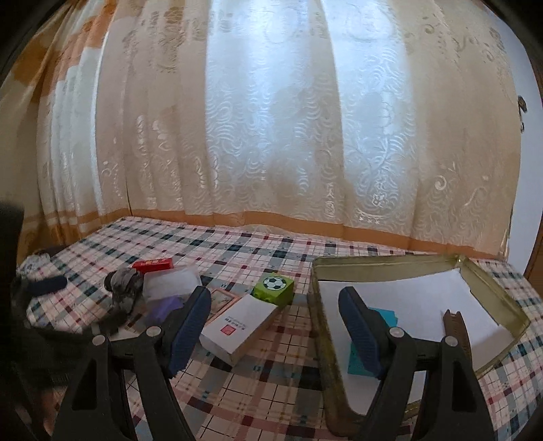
How far away from the viewer does the open gold tin near (326, 356) sit? Report lengths in mm. No need to be exact.
=> 141 mm
How far away from the viewer does the red box near (153, 265) sit? Report lengths in mm. No need to be exact.
=> 257 mm
How far away from the viewer does the pink-framed card near (222, 302) sit? Report lengths in mm. No need to be exact.
=> 223 mm
How far away from the viewer does the red stamp near (227, 330) sit? Report lengths in mm. No need to be exact.
=> 176 mm
How far away from the viewer does the translucent box near (171, 280) sit? Report lengths in mm. No need to be exact.
=> 245 mm
